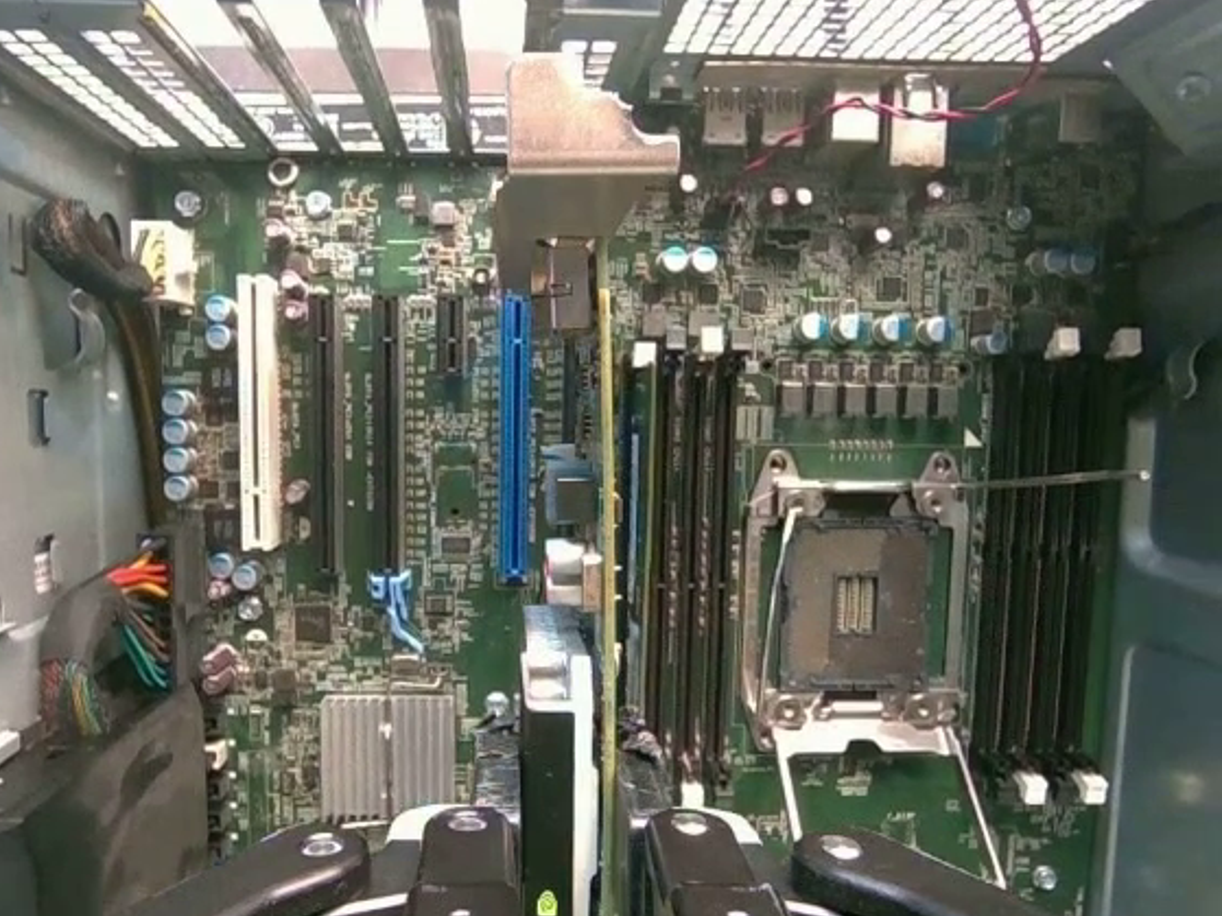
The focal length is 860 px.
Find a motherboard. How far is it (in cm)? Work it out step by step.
Position in the image: (855, 339)
Edges: (200, 518), (1111, 518)
Size in the image = 1111 − 200 = 911 px
Physical size ≈ 30.7 cm
Depth = focal length × physical size / size in the image = 860 × 30.7 / 911 = 29.0 cm
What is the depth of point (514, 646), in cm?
29.1
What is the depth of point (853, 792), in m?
0.299
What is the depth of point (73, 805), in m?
0.190
